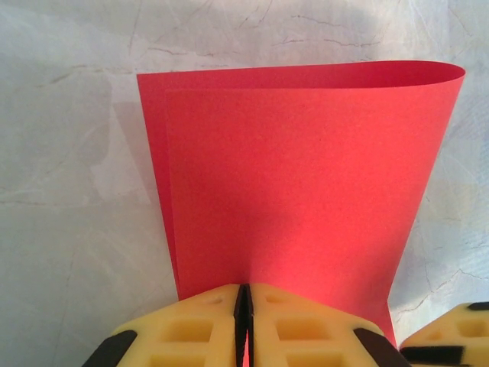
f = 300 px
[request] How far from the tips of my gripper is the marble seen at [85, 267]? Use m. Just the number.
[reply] 0.047
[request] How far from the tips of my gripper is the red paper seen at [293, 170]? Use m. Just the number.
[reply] 0.043
